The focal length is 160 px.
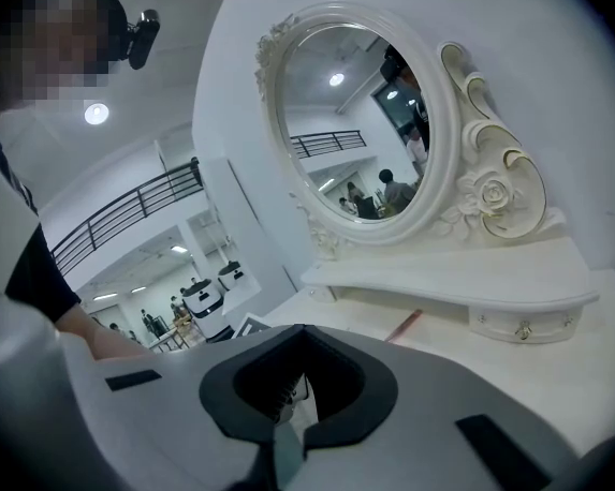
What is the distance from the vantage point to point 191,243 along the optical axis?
281.0 cm

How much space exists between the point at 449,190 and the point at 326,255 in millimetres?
479

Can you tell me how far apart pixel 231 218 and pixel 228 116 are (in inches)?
30.23

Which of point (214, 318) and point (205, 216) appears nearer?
point (214, 318)

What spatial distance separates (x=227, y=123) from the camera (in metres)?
0.96

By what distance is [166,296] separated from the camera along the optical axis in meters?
3.46

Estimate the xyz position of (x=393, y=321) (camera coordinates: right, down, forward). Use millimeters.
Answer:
(190, 168, 317)

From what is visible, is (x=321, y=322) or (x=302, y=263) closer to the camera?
(x=321, y=322)

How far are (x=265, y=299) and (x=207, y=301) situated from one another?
1.49 meters

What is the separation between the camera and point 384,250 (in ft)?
1.33

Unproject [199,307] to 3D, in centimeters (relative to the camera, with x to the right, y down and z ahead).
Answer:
(-160.7, 91.9, 206.4)

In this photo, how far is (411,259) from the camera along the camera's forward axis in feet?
1.12

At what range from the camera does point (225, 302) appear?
56.02 inches

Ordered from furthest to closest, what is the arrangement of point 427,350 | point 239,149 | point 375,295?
1. point 239,149
2. point 375,295
3. point 427,350

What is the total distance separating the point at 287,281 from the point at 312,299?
30.29 inches

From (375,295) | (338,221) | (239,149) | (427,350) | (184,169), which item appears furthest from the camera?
(184,169)

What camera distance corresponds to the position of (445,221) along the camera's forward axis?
0.25 metres

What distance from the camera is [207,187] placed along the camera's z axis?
1165mm

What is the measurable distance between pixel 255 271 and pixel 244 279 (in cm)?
143.1

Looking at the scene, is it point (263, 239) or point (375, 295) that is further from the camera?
point (263, 239)

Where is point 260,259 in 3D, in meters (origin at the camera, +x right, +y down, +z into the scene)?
(-0.384, 0.118, 1.286)

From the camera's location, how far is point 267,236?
129.8cm

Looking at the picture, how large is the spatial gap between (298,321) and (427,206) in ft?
1.63
